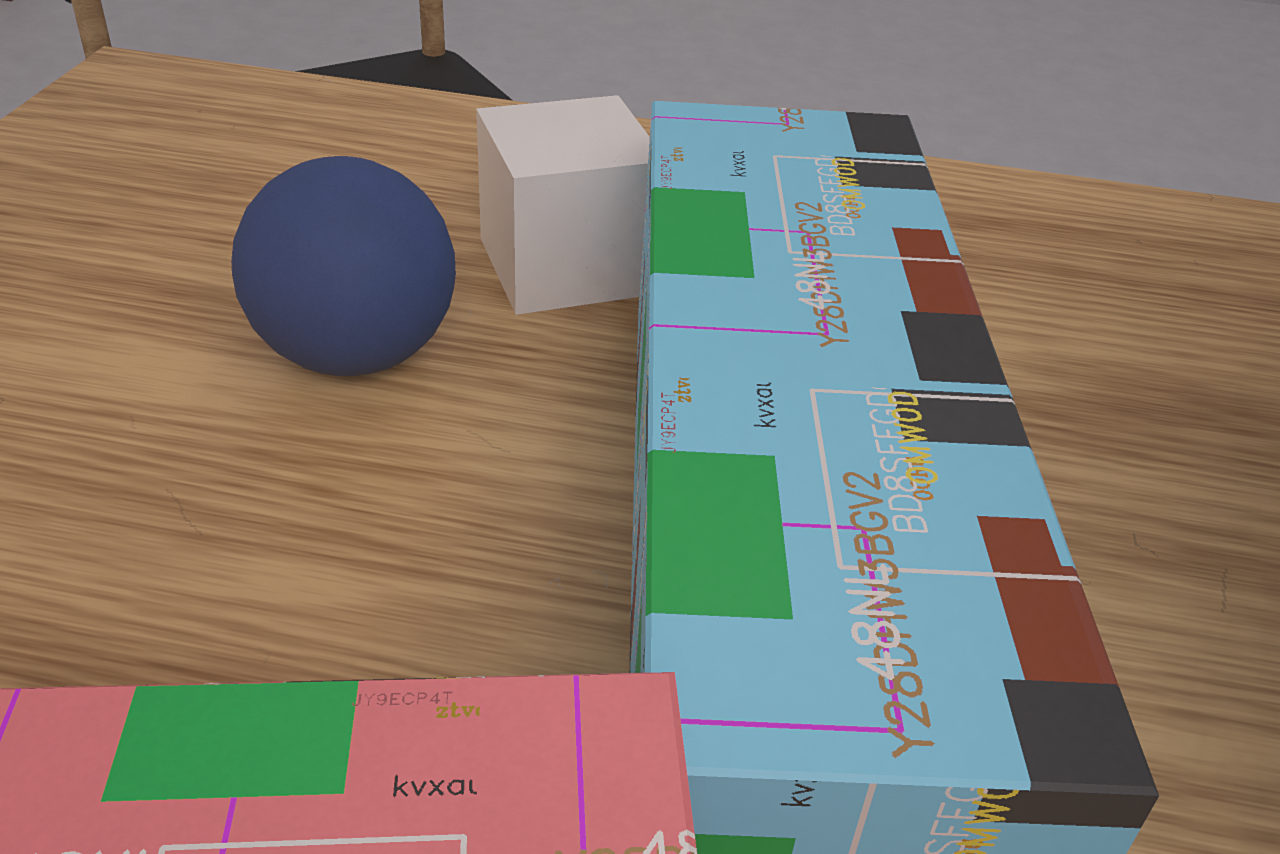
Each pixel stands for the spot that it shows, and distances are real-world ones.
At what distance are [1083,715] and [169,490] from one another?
21.3cm

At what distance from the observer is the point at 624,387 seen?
1.073ft

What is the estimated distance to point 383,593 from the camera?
26.5cm

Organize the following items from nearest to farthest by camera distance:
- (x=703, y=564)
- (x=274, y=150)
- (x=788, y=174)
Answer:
(x=703, y=564), (x=788, y=174), (x=274, y=150)

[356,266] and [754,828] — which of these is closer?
[754,828]

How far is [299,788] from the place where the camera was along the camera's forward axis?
10.8 cm

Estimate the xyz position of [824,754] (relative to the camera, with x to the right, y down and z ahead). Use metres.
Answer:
(0.024, 0.043, 0.157)

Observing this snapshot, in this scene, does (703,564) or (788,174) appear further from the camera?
(788,174)

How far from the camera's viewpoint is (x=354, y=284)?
288 mm

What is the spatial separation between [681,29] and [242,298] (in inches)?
104.59

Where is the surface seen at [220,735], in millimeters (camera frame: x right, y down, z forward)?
(-39, 29, 112)

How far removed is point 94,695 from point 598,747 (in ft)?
0.159

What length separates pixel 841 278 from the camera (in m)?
0.248

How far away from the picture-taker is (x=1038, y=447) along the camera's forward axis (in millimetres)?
317

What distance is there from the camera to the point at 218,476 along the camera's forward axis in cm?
29.1

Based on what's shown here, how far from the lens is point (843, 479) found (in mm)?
199

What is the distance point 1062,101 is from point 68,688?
9.054 ft

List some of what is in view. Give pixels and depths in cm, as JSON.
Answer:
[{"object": "box", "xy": [851, 515], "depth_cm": 19.2}, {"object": "ball", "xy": [343, 266], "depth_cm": 28.6}]
